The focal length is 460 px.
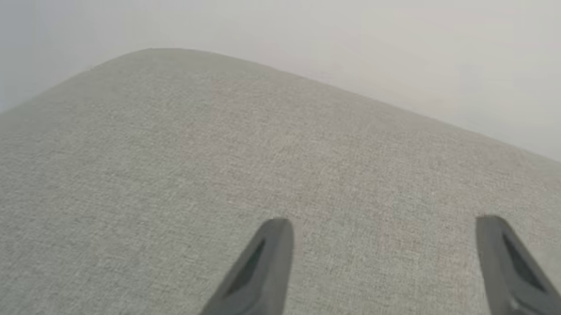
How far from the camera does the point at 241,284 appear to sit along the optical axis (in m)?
0.090

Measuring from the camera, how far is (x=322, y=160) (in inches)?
12.92

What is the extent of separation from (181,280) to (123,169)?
98mm

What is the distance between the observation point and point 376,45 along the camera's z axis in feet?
1.915

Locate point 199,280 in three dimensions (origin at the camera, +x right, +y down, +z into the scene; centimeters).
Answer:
(-3.8, 6.0, 23.9)

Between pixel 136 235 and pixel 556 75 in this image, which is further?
pixel 556 75

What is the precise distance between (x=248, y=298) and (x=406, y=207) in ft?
0.721

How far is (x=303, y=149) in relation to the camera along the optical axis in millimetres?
338

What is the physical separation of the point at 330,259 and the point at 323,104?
0.592 feet

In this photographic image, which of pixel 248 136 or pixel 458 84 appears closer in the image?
pixel 248 136

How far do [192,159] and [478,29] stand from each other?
395mm

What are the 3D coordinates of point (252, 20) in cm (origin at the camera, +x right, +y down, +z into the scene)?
(-3.5, -18.2, 62.6)

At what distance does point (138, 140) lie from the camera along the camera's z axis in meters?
0.336

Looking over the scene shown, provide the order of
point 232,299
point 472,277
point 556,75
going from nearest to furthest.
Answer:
point 232,299 → point 472,277 → point 556,75

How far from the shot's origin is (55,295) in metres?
0.229

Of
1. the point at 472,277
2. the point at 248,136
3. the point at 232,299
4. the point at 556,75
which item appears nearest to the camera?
the point at 232,299

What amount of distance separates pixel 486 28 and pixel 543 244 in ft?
1.151

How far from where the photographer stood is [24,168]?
299 millimetres

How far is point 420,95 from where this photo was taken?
59.5cm

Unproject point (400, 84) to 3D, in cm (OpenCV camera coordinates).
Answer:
(15.7, -9.9, 59.7)

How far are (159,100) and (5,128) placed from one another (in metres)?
0.099

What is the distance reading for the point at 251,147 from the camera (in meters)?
0.336

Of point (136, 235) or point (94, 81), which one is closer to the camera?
point (136, 235)
